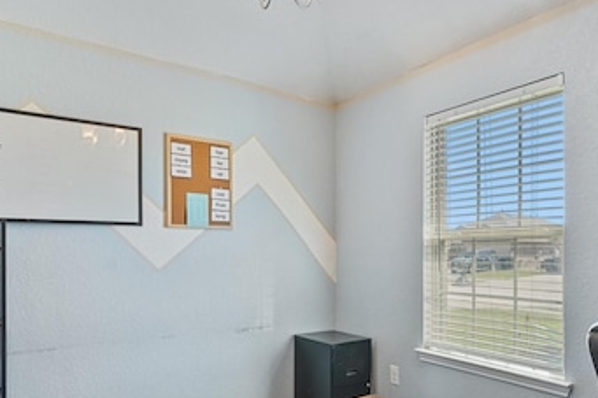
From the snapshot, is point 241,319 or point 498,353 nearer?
point 498,353

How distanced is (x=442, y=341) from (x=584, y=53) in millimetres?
1755

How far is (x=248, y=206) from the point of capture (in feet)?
11.0

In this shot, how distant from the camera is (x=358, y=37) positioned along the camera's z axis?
3.16m

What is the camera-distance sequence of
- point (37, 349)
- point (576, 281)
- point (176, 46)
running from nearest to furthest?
point (576, 281), point (37, 349), point (176, 46)

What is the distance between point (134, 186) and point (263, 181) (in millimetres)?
892

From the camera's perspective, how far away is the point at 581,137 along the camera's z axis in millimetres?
2195

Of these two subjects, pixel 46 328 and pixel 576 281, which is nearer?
pixel 576 281

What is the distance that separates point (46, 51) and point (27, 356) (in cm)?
164

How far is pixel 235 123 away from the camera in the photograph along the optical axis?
11.0 feet

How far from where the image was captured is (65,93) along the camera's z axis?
111 inches

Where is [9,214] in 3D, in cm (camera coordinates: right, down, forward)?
(-148, 10, 259)

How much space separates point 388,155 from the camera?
3.31 meters

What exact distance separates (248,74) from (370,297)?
5.85 ft

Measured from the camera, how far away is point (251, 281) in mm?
3317

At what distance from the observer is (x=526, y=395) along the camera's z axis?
2.26 metres

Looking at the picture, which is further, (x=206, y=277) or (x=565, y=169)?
(x=206, y=277)

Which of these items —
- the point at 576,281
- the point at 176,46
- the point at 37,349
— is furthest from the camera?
the point at 176,46

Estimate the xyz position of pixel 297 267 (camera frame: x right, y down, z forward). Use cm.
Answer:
(0, 53, 352)

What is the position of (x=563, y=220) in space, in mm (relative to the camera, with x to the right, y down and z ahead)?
(1320, 109, 2228)

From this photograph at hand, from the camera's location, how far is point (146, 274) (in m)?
2.94

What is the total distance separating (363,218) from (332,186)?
1.43ft

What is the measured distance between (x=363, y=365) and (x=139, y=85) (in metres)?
2.34
